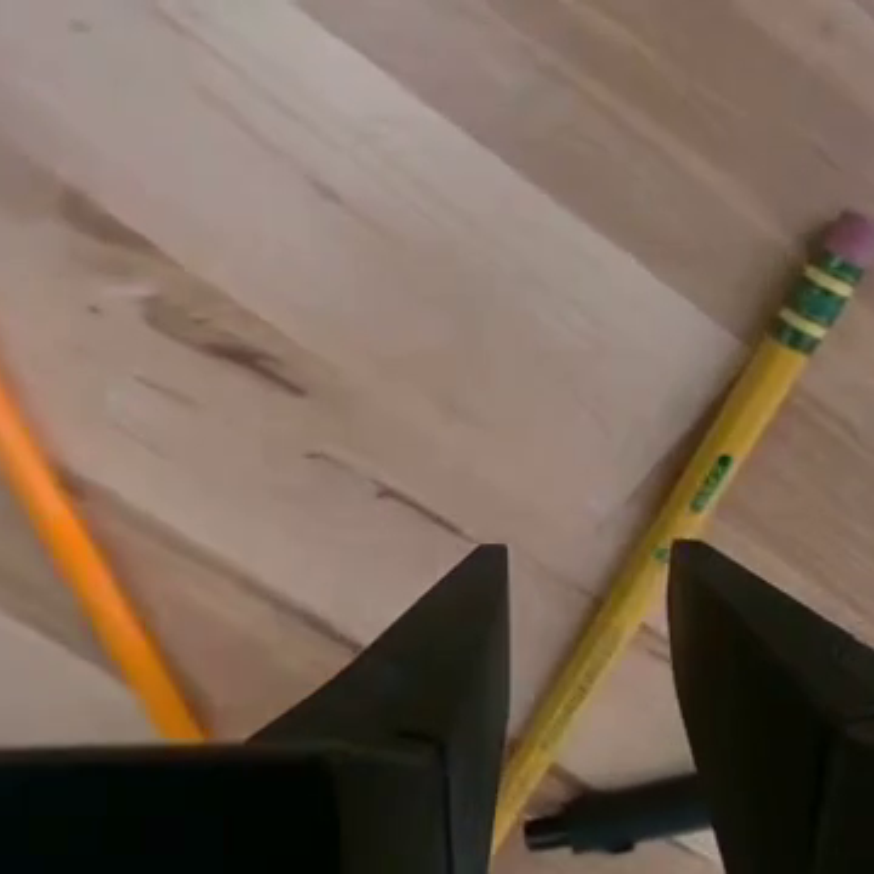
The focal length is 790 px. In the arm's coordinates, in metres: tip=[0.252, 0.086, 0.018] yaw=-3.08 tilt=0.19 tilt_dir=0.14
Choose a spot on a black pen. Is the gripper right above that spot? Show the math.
Black pen: pixel (605, 824)
Spot straight below the gripper: (604, 489)
Offset right in the picture ≈ 0.004 m
Offset up in the picture ≈ -0.070 m
Picture right, in the arm's axes = (cos(yaw), sin(yaw)) = (cos(-3.08), sin(-3.08)) = (-0.998, -0.062)
Picture up, in the arm's axes = (-sin(yaw), cos(yaw)) = (0.062, -0.998)
Move = offset right × picture right + offset up × picture up = 0.004 × (-0.998, -0.062) + (-0.070) × (0.062, -0.998) = (-0.008, 0.070) m
New position = tip + move = (0.252, 0.086) + (-0.008, 0.070) = (0.244, 0.156) m
Length of the move = √((-0.008)² + 0.070²) = 0.070 m
Lined up (within 0.02 m)? 0.070 ≥ 0.02, so no
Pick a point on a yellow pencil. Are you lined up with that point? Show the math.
Yellow pencil: pixel (714, 462)
Spot straight below the gripper: (604, 489)
Offset right in the picture ≈ 0.017 m
Offset up in the picture ≈ 0.007 m
Picture right, in the arm's axes = (cos(yaw), sin(yaw)) = (cos(-3.08), sin(-3.08)) = (-0.998, -0.062)
Picture up, in the arm's axes = (-sin(yaw), cos(yaw)) = (0.062, -0.998)
Move = offset right × picture right + offset up × picture up = 0.017 × (-0.998, -0.062) + 0.007 × (0.062, -0.998) = (-0.017, -0.008) m
New position = tip + move = (0.252, 0.086) + (-0.017, -0.008) = (0.235, 0.078) m
Length of the move = √((-0.017)² + (-0.008)²) = 0.019 m
Lined up (within 0.02 m)? 0.019 < 0.02, so yes
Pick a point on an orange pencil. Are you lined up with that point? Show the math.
Orange pencil: pixel (37, 486)
Spot straight below the gripper: (604, 489)
Offset right in the picture ≈ -0.105 m
Offset up in the picture ≈ -0.006 m
Picture right, in the arm's axes = (cos(yaw), sin(yaw)) = (cos(-3.08), sin(-3.08)) = (-0.998, -0.062)
Picture up, in the arm's axes = (-sin(yaw), cos(yaw)) = (0.062, -0.998)
Move = offset right × picture right + offset up × picture up = -0.105 × (-0.998, -0.062) + (-0.006) × (0.062, -0.998) = (0.104, 0.012) m
New position = tip + move = (0.252, 0.086) + (0.104, 0.012) = (0.356, 0.098) m
Length of the move = √(0.104² + 0.012²) = 0.105 m
Lined up (within 0.02 m)? 0.105 ≥ 0.02, so no
